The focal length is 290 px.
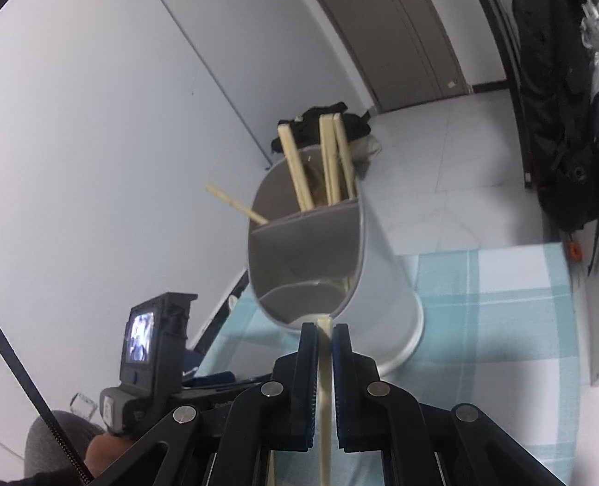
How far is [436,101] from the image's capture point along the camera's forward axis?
1972mm

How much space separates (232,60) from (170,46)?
1.202 ft

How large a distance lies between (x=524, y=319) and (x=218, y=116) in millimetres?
1333

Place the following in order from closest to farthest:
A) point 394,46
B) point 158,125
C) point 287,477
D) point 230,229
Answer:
point 287,477 → point 158,125 → point 230,229 → point 394,46

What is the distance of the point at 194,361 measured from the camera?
0.862 metres

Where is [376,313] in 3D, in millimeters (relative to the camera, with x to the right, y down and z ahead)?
(53, 49, 189)

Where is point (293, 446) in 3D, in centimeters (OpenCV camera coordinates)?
(-0.3, 5.5, 6.4)

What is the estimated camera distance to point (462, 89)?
5.906ft

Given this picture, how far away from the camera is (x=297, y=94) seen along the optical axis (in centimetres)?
163.5

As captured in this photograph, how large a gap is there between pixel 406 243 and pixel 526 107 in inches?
28.07

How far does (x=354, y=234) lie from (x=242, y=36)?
1.657 metres

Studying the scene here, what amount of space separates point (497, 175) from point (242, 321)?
112.4 centimetres

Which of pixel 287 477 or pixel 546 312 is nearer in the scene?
pixel 546 312

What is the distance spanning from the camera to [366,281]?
17.3 centimetres

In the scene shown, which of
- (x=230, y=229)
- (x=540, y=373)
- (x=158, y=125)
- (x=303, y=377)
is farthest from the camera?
(x=230, y=229)

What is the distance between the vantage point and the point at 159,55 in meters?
0.943

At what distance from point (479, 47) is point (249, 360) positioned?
243.9 centimetres

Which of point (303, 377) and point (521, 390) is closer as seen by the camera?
point (303, 377)

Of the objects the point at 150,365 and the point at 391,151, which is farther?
the point at 391,151

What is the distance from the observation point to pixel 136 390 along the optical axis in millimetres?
173

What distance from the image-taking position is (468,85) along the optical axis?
174.8cm

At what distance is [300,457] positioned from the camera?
0.679 feet

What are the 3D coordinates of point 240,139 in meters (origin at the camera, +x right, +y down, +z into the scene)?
(-0.288, -0.498, 1.291)
